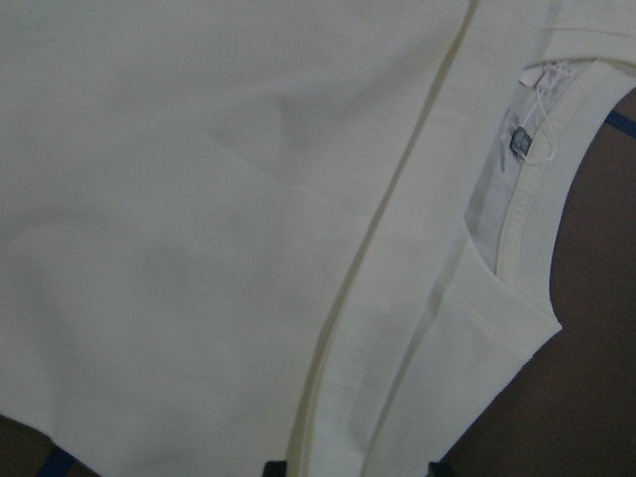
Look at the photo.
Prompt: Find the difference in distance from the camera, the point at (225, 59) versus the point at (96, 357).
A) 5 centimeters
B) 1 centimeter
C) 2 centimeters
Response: A)

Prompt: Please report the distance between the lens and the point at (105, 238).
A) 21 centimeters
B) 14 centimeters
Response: A)

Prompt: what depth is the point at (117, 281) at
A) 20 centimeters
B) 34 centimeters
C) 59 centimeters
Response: A)

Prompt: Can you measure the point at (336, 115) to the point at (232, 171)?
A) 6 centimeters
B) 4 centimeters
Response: A)

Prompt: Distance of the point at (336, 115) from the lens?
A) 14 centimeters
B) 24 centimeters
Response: B)

